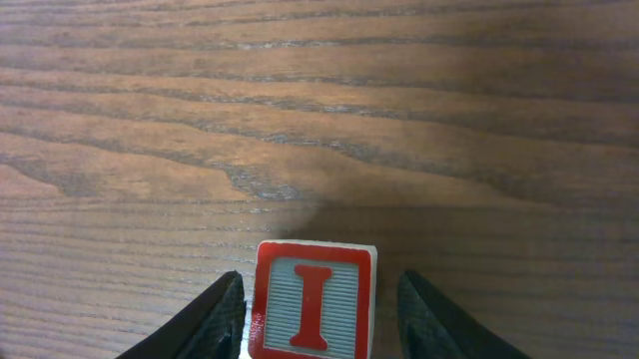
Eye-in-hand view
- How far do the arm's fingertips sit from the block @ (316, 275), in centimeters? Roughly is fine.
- ~2 cm
